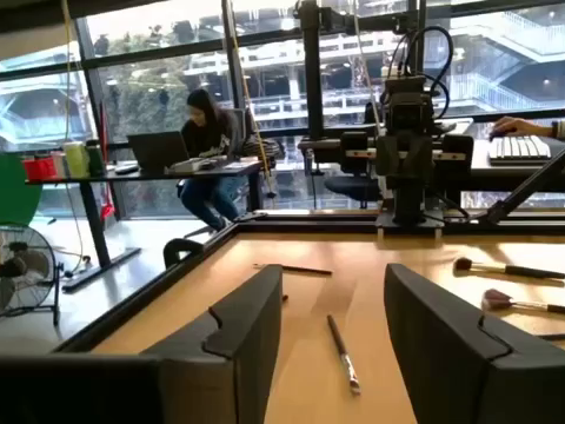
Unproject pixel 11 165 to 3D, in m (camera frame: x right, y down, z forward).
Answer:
(-2.514, -0.429, 3.646)

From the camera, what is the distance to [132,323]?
506mm

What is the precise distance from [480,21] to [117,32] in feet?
9.820

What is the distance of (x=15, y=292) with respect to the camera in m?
2.312

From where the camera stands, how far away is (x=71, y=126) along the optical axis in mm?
3765

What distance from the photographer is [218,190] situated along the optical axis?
9.110 ft

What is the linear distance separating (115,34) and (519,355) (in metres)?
3.982

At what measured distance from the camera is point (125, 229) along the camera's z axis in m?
3.857

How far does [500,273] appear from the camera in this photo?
527mm

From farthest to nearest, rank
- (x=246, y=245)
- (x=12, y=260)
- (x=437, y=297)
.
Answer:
(x=12, y=260)
(x=246, y=245)
(x=437, y=297)

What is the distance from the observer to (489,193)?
3.011ft

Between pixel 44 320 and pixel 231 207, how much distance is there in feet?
4.385

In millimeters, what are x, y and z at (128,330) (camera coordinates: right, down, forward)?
(-194, 150, 490)

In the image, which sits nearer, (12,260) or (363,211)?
(363,211)

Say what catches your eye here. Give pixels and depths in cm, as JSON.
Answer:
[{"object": "brush", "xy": [341, 351], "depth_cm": 39.5}]

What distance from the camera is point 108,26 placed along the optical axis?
133.63 inches

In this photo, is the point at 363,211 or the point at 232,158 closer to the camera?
the point at 363,211

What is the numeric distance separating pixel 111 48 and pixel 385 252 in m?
3.613
